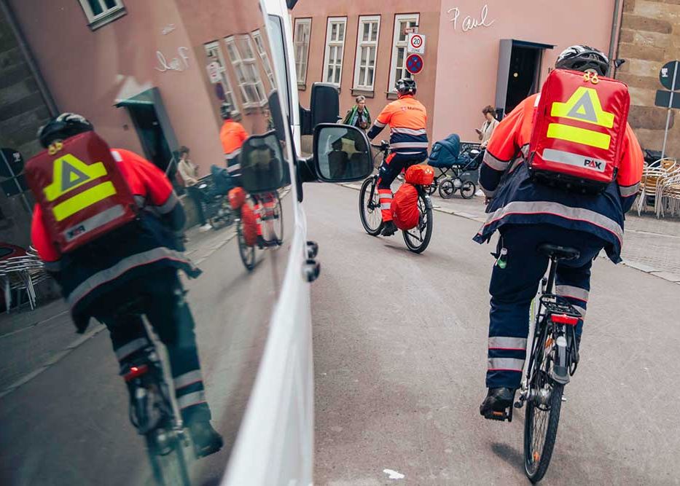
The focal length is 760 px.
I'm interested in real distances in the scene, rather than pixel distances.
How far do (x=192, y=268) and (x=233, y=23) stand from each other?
736mm

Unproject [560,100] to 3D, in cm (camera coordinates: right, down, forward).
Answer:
(89, -58, 309)

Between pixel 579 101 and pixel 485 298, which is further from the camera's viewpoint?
pixel 485 298

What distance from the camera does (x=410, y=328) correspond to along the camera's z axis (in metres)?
5.76

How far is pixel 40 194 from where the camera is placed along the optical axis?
89cm

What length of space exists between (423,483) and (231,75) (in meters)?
2.41

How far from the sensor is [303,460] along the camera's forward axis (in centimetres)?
188

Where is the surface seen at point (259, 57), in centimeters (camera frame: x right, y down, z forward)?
(-21, -49, 201)

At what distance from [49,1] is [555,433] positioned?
9.27 feet

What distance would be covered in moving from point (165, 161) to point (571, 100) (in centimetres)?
233

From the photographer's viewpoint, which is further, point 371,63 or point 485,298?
point 371,63

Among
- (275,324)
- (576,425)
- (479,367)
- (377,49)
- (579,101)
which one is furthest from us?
(377,49)

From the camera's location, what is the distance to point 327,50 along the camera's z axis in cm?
2488

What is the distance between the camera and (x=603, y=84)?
10.2 feet

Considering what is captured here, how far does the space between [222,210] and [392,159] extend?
7.53 m

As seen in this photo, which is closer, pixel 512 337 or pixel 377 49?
pixel 512 337

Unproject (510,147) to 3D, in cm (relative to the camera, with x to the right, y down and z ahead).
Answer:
(79, -44, 353)

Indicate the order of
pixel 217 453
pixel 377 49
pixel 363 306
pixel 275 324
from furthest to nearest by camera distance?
pixel 377 49 > pixel 363 306 > pixel 275 324 > pixel 217 453

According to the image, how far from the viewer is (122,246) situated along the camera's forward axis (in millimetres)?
1000

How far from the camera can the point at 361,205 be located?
9.56 metres

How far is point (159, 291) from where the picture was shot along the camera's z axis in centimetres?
106

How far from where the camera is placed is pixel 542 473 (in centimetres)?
331

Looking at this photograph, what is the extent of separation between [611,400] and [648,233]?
857 cm
